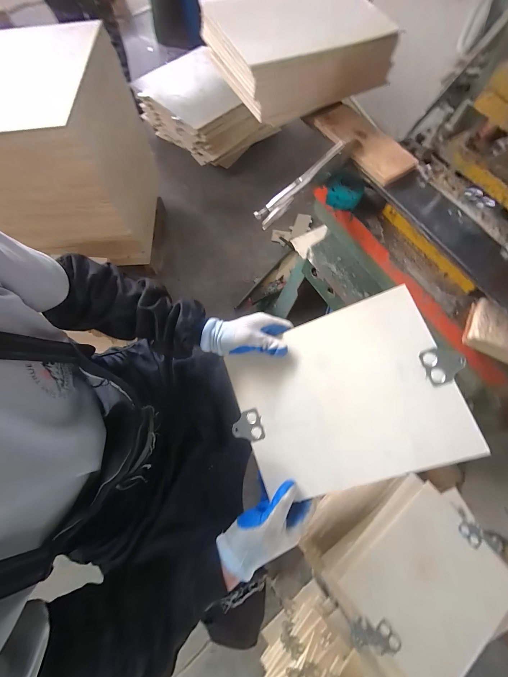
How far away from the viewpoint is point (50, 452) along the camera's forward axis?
9.41 inches

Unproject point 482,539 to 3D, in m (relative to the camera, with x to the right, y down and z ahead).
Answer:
(0.527, 0.464, 0.590)

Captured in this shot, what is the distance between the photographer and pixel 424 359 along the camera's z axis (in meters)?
0.360

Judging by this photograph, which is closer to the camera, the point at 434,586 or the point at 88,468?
the point at 88,468

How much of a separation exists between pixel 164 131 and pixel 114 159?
1.535 ft

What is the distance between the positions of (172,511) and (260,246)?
1300 millimetres

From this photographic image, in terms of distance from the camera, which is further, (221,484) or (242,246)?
(242,246)

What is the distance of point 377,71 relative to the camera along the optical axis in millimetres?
528

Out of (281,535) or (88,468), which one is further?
(281,535)

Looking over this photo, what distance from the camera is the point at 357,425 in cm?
37.4

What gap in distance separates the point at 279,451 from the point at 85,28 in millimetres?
1643

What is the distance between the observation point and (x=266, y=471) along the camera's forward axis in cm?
39.6

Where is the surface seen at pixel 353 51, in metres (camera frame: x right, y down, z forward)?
(0.184, -0.528, 0.471)

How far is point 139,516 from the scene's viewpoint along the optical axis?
0.450 m

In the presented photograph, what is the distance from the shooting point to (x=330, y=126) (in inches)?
19.36

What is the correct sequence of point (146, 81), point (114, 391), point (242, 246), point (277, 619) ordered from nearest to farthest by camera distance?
point (114, 391)
point (277, 619)
point (242, 246)
point (146, 81)

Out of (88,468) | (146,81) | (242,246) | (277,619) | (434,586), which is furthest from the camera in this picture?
(146,81)

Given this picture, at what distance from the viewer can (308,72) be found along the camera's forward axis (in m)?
0.463

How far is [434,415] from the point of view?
1.141 feet

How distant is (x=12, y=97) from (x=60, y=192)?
0.769 meters

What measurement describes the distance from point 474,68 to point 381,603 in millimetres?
1195

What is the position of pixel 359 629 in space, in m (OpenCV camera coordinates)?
(0.224, 0.617, 0.542)

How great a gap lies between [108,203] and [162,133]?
1145 mm
